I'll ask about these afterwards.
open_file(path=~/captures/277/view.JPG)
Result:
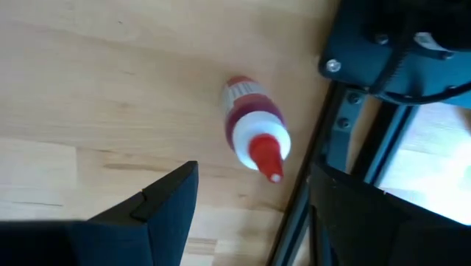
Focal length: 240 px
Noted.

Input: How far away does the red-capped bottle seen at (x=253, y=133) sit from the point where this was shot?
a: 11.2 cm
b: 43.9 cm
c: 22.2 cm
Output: a
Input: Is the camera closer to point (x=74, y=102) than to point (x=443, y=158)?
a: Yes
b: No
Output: a
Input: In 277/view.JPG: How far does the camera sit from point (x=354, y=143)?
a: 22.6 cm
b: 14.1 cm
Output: a
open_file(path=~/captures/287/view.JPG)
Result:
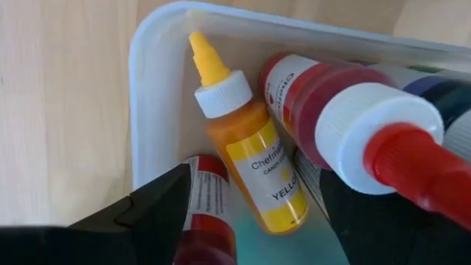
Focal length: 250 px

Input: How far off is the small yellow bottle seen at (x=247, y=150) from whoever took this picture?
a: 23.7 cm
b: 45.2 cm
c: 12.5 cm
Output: c
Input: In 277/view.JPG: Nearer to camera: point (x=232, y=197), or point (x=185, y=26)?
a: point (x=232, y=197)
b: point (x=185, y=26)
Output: b
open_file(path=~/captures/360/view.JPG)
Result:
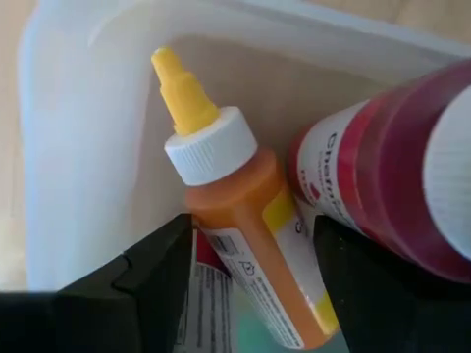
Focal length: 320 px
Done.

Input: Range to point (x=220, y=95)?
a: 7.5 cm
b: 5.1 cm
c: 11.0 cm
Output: c
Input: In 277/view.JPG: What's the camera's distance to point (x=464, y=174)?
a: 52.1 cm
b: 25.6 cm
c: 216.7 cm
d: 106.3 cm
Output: b
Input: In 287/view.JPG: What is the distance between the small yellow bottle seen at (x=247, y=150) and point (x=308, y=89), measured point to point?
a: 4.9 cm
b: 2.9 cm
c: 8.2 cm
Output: a
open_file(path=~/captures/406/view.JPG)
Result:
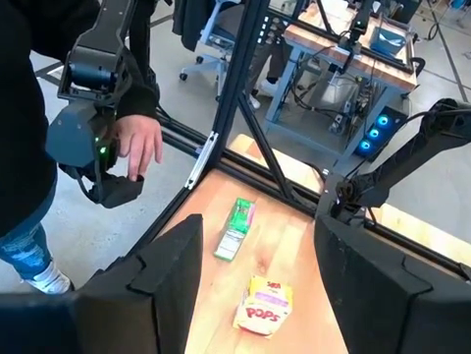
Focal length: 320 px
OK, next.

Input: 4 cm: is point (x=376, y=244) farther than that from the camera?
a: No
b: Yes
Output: b
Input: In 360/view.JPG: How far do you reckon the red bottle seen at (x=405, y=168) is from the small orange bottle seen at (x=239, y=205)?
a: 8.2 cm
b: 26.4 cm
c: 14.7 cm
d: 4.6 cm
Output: d
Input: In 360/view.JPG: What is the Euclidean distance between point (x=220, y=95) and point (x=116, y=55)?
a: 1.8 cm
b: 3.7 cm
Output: b
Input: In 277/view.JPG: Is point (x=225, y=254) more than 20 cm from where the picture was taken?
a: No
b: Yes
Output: b
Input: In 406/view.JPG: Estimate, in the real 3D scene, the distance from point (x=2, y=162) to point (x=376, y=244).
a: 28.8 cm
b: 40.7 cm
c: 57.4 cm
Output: c
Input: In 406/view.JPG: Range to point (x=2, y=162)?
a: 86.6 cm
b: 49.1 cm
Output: b
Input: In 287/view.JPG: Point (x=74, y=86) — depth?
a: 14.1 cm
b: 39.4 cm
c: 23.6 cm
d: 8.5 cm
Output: a
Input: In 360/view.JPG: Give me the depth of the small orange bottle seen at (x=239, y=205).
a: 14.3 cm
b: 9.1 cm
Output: b
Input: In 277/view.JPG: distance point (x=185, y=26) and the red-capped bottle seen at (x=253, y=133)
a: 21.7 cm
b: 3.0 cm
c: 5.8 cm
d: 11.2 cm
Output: d
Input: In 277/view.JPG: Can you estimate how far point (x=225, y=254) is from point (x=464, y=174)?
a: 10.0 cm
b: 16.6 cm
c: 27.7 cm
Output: c
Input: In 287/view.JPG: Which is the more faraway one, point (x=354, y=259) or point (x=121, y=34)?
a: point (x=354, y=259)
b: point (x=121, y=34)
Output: b
